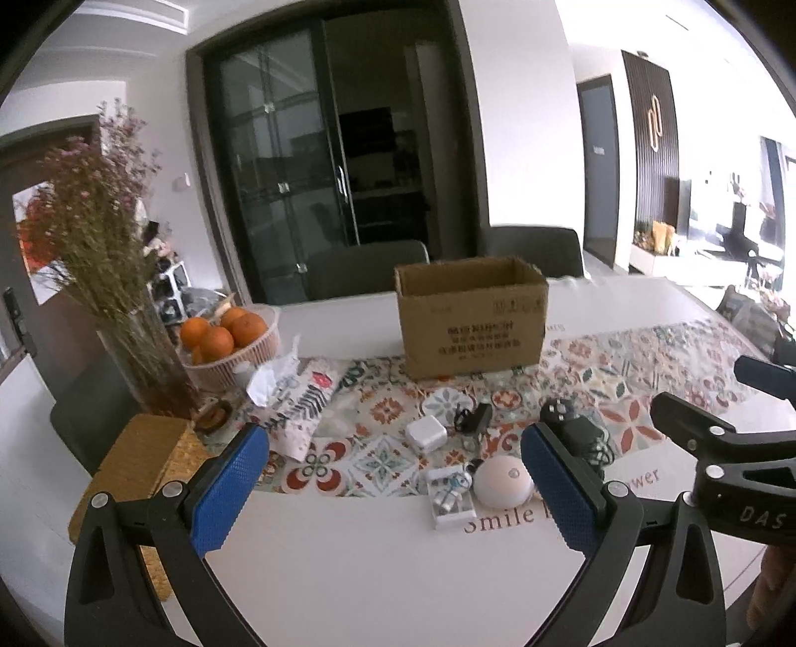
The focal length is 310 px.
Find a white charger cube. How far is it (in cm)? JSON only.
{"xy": [426, 436], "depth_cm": 37.7}
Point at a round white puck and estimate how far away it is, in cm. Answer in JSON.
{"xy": [503, 482], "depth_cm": 29.8}
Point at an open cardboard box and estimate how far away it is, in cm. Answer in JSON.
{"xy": [470, 319], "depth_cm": 44.3}
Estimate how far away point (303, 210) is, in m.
1.600
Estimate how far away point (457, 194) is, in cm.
163.1
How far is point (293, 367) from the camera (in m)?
0.468
